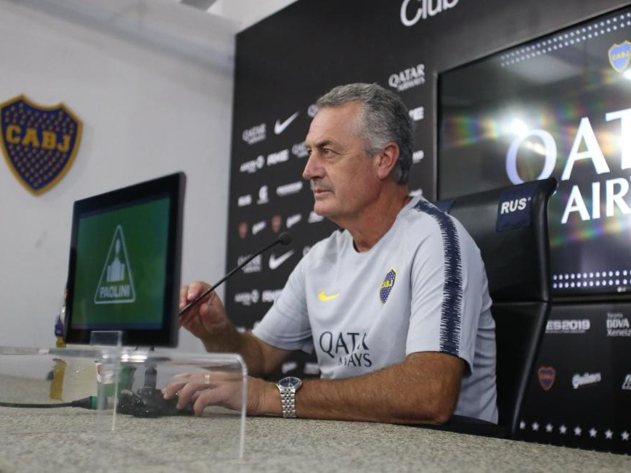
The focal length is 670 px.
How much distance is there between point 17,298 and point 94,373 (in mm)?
2830

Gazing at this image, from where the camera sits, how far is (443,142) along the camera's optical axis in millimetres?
2723

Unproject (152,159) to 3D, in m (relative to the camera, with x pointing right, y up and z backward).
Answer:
(-0.93, 0.44, -3.83)

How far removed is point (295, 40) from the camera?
3785 millimetres

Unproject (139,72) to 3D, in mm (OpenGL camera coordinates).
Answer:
(-1014, 941, -3859)

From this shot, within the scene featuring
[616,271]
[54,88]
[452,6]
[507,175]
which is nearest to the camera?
[616,271]

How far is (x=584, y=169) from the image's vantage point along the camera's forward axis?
7.01 feet

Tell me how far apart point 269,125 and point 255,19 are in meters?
0.76

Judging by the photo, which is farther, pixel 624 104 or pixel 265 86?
pixel 265 86

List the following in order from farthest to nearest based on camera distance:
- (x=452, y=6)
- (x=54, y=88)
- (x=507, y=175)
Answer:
(x=54, y=88) > (x=452, y=6) > (x=507, y=175)

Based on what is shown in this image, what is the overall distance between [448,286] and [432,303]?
5 centimetres

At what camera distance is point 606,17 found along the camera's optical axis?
7.05 ft

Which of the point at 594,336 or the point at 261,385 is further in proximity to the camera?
the point at 594,336

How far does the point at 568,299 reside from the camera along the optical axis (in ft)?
7.05

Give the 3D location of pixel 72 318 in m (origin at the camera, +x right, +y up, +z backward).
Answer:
(-0.38, -0.13, -1.05)

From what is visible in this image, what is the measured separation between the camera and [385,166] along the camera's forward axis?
5.54 ft

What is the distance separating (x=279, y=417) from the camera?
1141mm

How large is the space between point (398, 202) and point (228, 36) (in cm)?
292

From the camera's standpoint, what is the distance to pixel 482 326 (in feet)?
4.45

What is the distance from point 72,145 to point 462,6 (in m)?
2.11

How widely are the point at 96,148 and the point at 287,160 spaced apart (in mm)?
1036

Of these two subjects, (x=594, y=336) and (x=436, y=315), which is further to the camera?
(x=594, y=336)

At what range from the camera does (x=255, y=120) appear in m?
4.01
